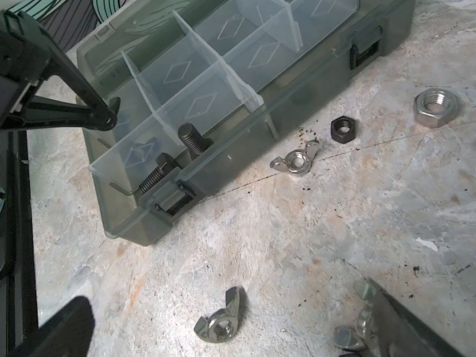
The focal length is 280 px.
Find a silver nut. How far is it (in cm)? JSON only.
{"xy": [436, 104], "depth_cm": 20.8}
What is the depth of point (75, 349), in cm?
8.7
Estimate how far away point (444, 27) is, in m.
0.239
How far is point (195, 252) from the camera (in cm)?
22.8
